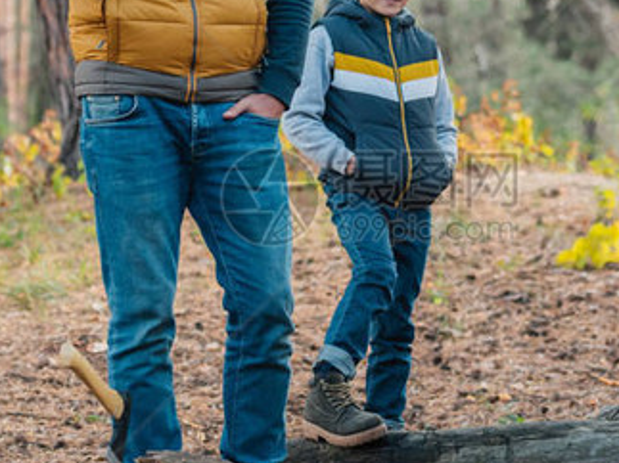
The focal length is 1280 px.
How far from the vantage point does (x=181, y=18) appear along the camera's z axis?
139 inches

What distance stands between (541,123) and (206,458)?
1592 centimetres

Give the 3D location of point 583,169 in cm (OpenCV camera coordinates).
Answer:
(250, -57, 1160)

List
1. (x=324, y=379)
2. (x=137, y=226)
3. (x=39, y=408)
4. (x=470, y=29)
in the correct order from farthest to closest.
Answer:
(x=470, y=29)
(x=39, y=408)
(x=324, y=379)
(x=137, y=226)

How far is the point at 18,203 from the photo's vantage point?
385 inches

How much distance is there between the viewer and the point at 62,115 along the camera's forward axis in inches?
394

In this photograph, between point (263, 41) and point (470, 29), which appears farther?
point (470, 29)

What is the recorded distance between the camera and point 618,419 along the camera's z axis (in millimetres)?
4320

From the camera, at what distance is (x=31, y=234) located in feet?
30.0

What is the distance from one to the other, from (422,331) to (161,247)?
3.57 metres

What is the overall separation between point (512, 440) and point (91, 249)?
4.96 meters

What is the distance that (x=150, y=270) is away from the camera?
11.7 feet

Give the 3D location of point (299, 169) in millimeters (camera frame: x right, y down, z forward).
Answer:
(-72, -488, 10038)

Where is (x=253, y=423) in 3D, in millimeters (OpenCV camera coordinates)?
(-159, 556, 3739)

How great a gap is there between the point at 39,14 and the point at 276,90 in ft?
21.0

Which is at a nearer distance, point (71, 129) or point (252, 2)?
point (252, 2)

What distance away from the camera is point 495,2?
2011 cm

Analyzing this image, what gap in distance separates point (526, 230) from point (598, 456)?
4.56 metres

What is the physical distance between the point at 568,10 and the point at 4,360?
1595 cm

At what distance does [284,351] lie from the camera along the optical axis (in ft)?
12.2

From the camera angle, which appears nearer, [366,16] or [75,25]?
[75,25]

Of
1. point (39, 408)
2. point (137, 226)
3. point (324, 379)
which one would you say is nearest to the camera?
point (137, 226)

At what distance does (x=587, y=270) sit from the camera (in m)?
7.87
